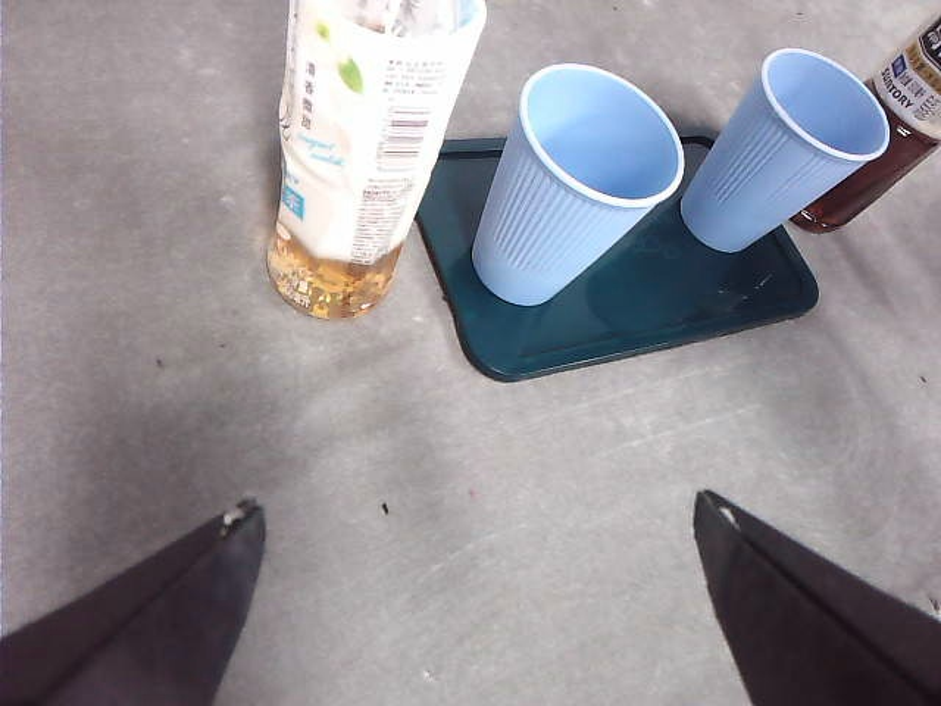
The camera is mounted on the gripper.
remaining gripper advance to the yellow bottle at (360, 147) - 0.153 meters
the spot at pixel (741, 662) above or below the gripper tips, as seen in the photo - below
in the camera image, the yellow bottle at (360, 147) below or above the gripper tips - above
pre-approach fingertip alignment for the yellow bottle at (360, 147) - left: 0.046 meters, up: 0.056 meters
